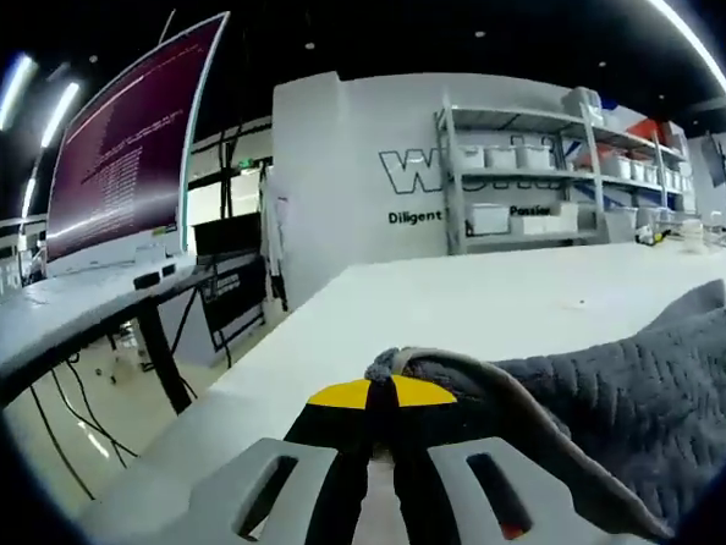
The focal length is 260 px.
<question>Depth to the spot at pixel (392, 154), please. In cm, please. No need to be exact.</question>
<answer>The camera is 240 cm from the spot at pixel (392, 154).</answer>
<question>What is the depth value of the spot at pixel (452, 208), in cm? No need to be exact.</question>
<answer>That's 232 cm.</answer>
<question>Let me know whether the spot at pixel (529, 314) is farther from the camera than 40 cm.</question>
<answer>No</answer>
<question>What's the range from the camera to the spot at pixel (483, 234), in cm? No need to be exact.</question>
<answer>The spot at pixel (483, 234) sits about 209 cm away.</answer>
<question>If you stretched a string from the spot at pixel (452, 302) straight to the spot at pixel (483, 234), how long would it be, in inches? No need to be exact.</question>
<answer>Straight line: 76 in.</answer>
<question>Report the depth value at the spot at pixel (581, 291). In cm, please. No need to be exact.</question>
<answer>It's about 34 cm away.</answer>
